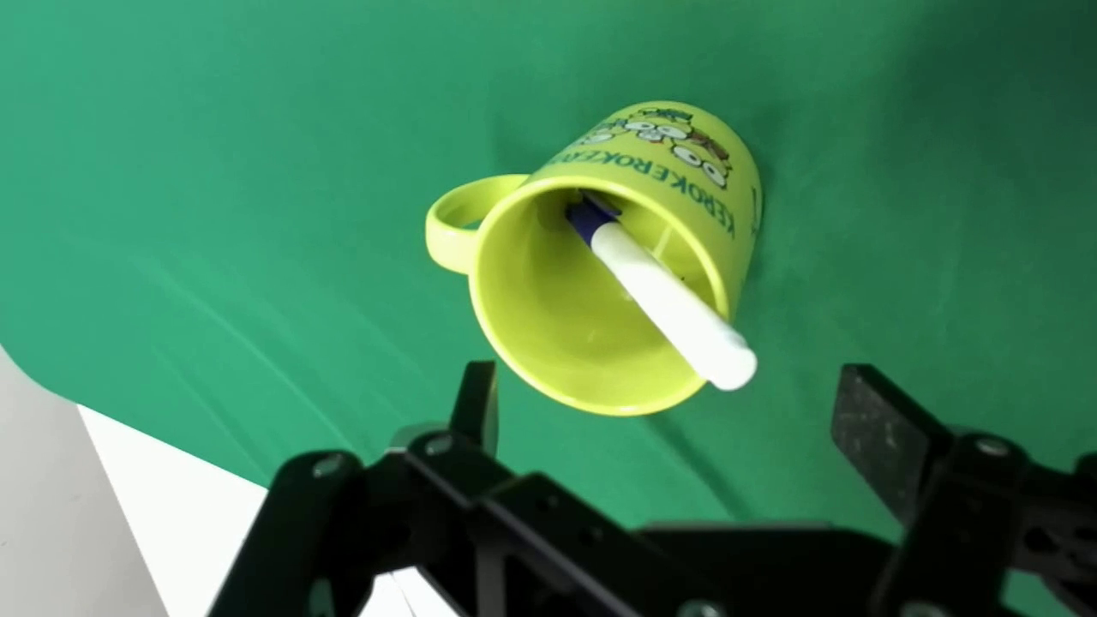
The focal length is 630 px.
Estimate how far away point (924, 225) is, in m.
0.238
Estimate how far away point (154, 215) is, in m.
0.415
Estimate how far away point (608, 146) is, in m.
0.200
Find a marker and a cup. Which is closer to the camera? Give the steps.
Marker: pixel (664, 301), depth ≈ 19.0 cm
Cup: pixel (558, 309), depth ≈ 25.0 cm
Comparison: 19.0 < 25.0
Closer: marker
